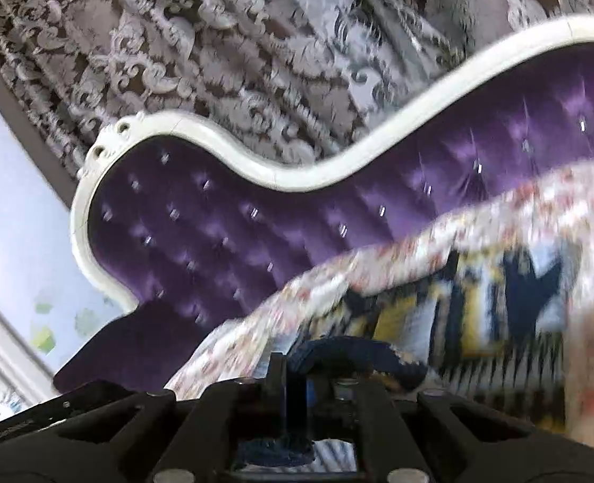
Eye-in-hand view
Farther one, the spot at pixel (375, 169) or the spot at pixel (95, 240)?
A: the spot at pixel (95, 240)
B: the spot at pixel (375, 169)
=> A
Farther one, the spot at pixel (290, 191) or the spot at pixel (269, 345)?
A: the spot at pixel (269, 345)
B: the spot at pixel (290, 191)
=> B
Farther one, the spot at pixel (198, 39) or the spot at pixel (593, 339)?
A: the spot at pixel (198, 39)
B: the spot at pixel (593, 339)
=> A
Estimate how far from the lens the spot at pixel (6, 38) is.
A: 82.2 centimeters
B: 41.0 centimeters
=> A
how far away is the spot at pixel (593, 339) from the spot at pixel (375, 169)
A: 69.5 centimeters
B: 34.4 centimeters
C: 48.9 centimeters
=> C
Roughly how far is the spot at pixel (198, 39) from the spot at pixel (290, 191) in the actual scene?
A: 56.8 centimeters
B: 14.9 centimeters
C: 23.3 centimeters
D: 36.4 centimeters
=> D
how far is the spot at pixel (269, 345) from the spot at pixel (6, 38) in real life
A: 113.8 centimeters
B: 164.1 centimeters
=> A
